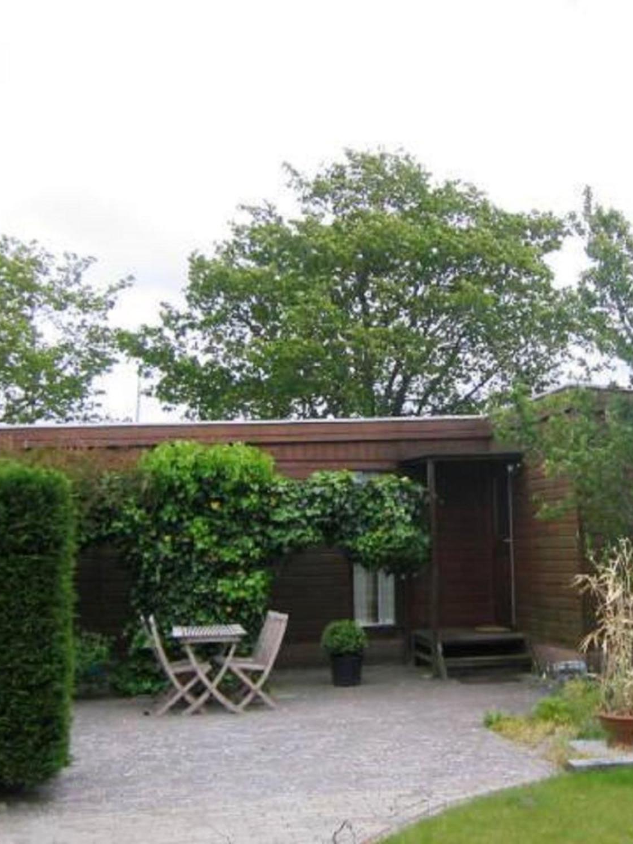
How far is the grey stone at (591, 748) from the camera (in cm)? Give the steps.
Opposite edges: (570, 749), (610, 750)
Actual size ≈ 27.2 cm
Size in pixels = √((610 − 570)² + (750 − 749)²) = 40 px
Focal length ≈ 1150 px
Distance = focal length × actual size ÷ size in pixels = 1150 × 27.2 ÷ 40 = 782.0 cm
